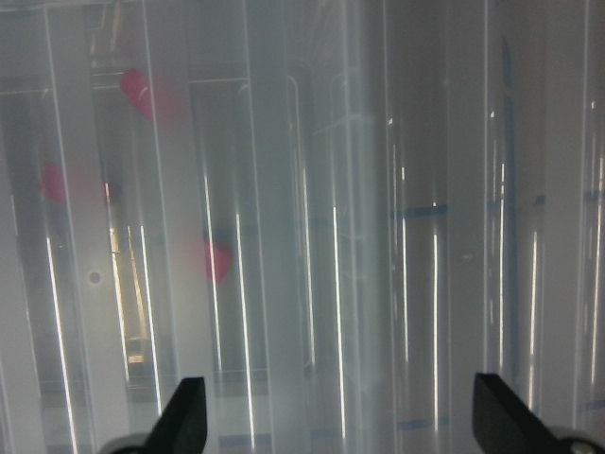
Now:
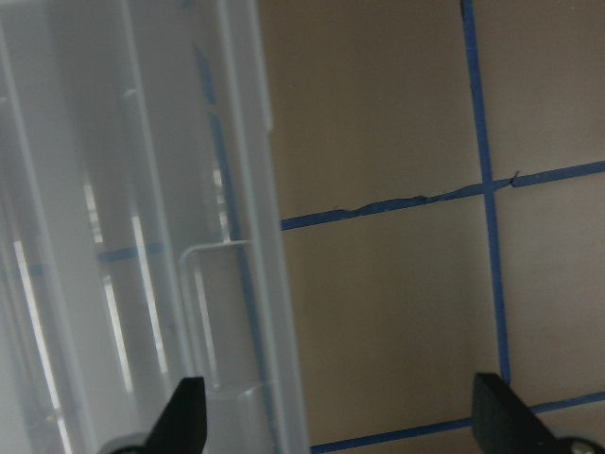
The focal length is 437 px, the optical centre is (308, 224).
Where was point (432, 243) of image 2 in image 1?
out of view
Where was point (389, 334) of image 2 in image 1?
out of view
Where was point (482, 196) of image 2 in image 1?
out of view
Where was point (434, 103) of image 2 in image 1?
out of view
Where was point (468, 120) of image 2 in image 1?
out of view
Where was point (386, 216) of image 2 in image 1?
out of view
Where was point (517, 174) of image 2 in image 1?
out of view
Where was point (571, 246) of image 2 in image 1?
out of view
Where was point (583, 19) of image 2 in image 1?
out of view
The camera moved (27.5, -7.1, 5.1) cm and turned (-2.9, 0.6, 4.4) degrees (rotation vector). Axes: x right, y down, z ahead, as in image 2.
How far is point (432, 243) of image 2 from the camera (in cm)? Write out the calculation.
Match in image 1: out of view, so can't triangulate
Estimated depth ≈ 41.8 cm
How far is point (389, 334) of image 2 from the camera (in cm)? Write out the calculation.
Match in image 1: out of view, so can't triangulate
Estimated depth ≈ 43.2 cm
